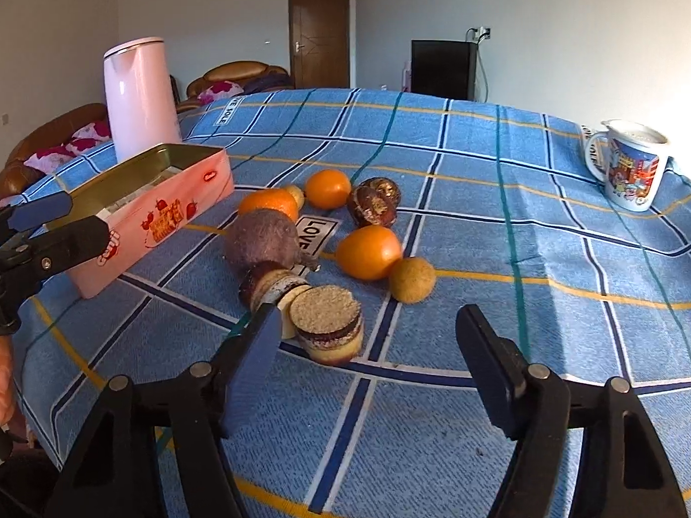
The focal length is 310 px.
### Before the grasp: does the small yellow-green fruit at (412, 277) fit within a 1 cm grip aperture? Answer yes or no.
No.

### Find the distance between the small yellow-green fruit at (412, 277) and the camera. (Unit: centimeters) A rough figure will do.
17

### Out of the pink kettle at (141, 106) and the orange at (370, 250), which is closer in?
orange

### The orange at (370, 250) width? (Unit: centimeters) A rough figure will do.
4

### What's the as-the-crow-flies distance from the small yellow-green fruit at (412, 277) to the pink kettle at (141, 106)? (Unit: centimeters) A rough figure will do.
50

